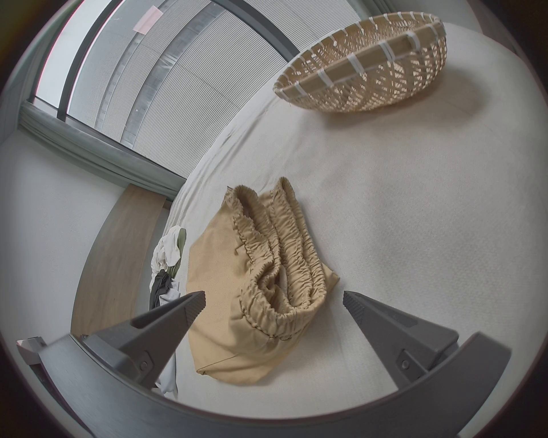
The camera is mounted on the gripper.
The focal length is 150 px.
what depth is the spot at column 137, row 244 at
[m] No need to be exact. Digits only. 0.81
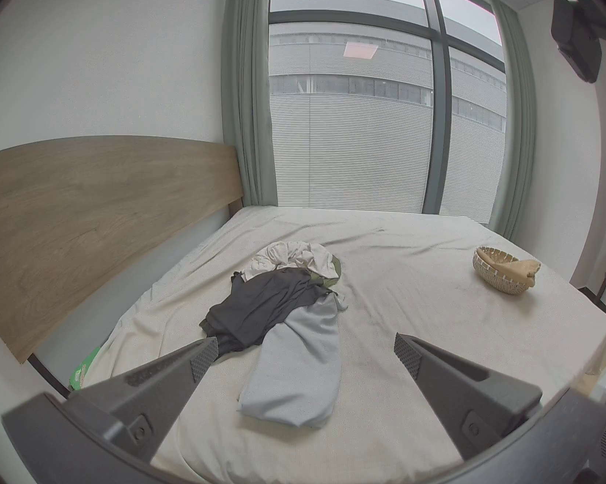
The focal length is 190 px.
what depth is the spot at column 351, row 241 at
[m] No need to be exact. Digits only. 0.85
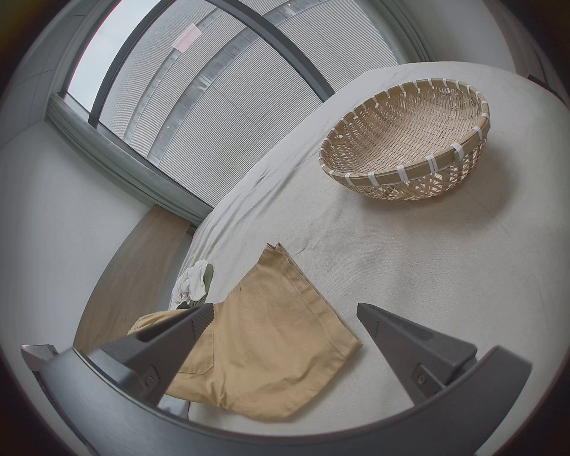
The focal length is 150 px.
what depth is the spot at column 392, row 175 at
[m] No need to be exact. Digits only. 0.12
